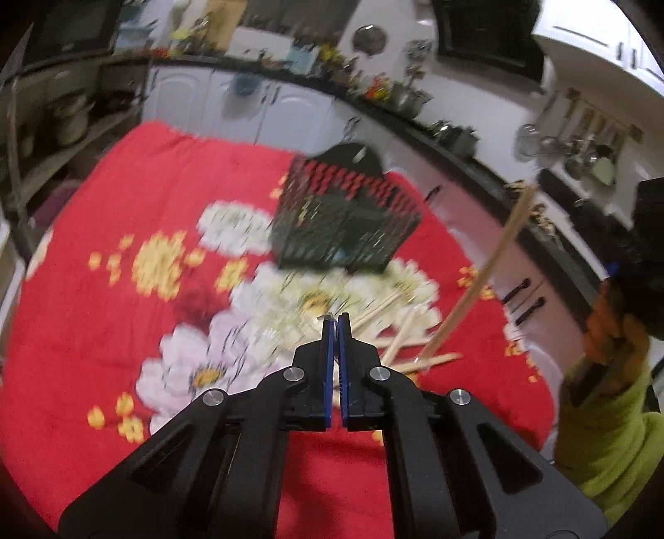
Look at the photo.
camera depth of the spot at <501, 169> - 100 centimetres.
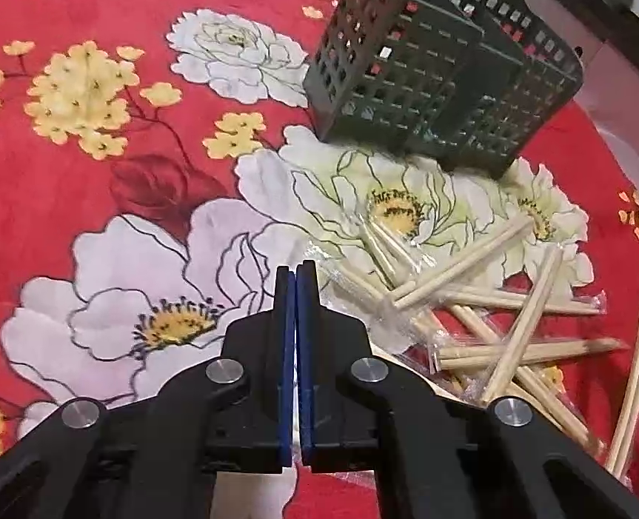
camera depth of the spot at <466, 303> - 24 centimetres.
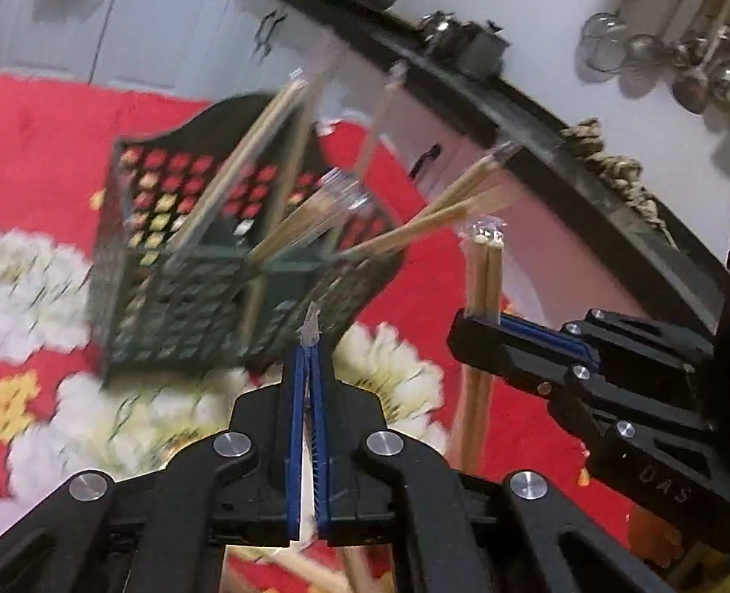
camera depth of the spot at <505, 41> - 110 centimetres.
